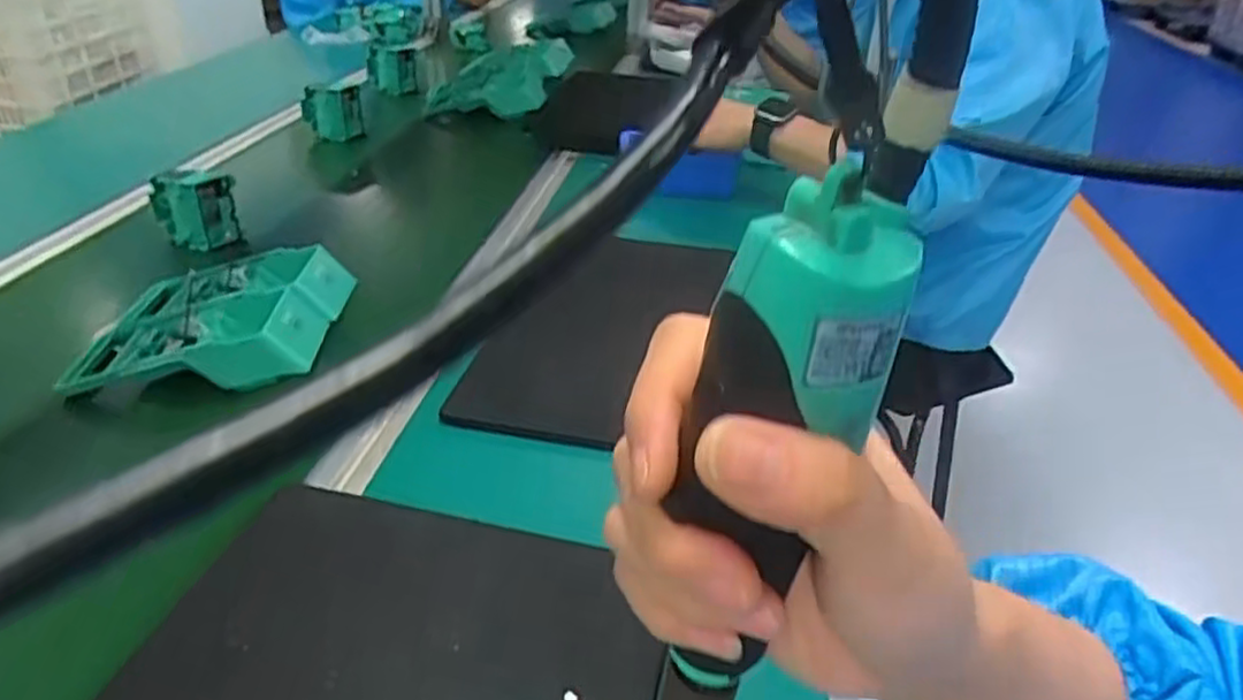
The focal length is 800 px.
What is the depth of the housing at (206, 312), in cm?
66.3
